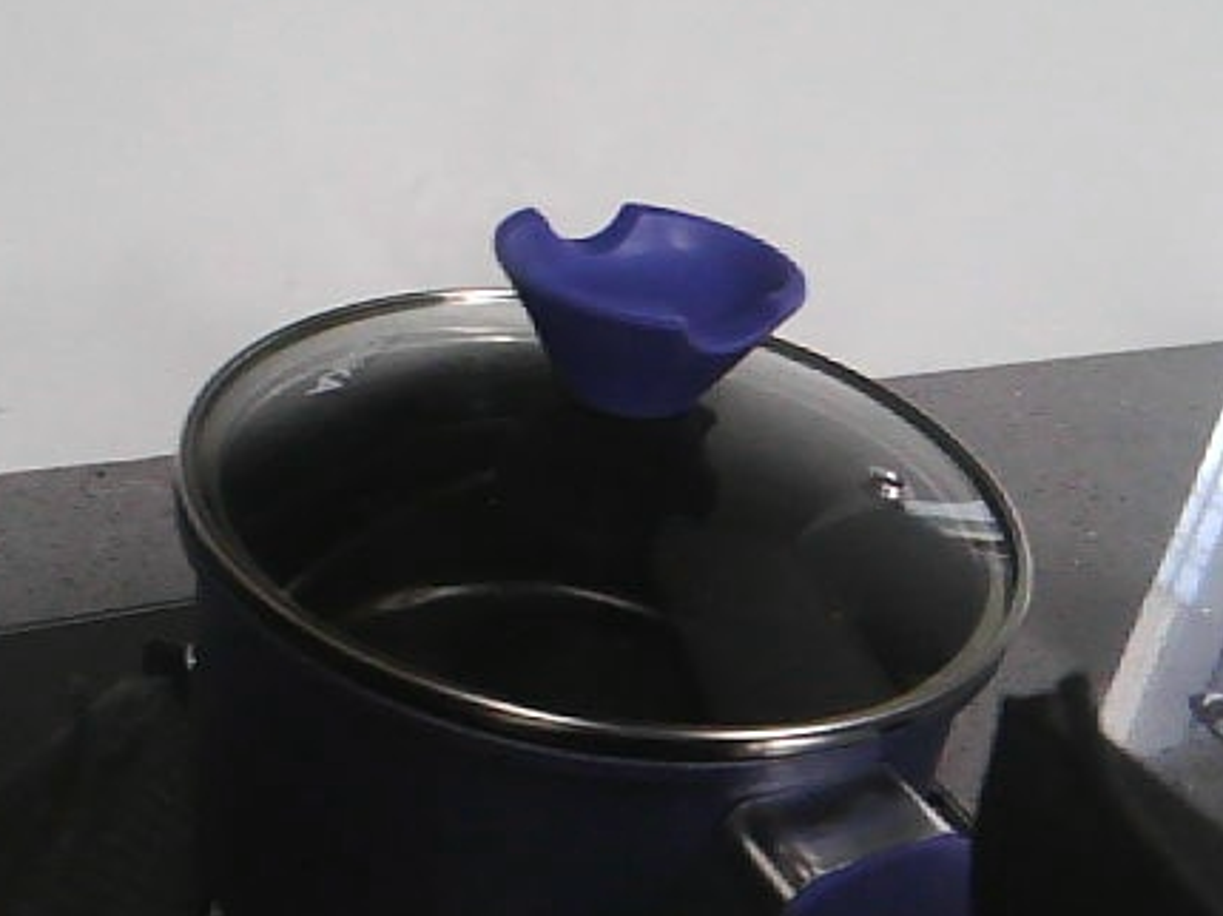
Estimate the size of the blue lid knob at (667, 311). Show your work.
Real size: about 4.8 cm
Edge pixels: (527, 311), (792, 311)
Apparent size = 792 - 527 = 265 px
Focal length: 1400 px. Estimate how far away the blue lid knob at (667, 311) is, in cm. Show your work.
Depth = focal length * real size / apparent size = 1400 * 4.8 / 265 = 25.4 cm
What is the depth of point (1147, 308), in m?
0.766
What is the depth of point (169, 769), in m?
0.097
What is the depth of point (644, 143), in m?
0.567
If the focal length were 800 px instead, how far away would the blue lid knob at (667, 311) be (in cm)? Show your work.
Depth = focal length * real size / apparent size = 800 * 4.8 / 265 = 14.5 cm
